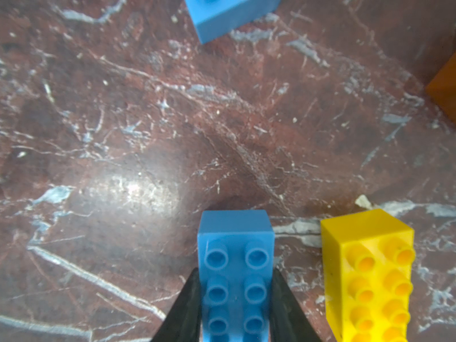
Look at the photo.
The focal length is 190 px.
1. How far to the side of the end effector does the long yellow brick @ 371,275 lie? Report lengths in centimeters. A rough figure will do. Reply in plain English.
Laterally, the long yellow brick @ 371,275 lies away from the gripper tips by 6cm to the right.
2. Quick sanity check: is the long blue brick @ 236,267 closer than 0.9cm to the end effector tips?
No.
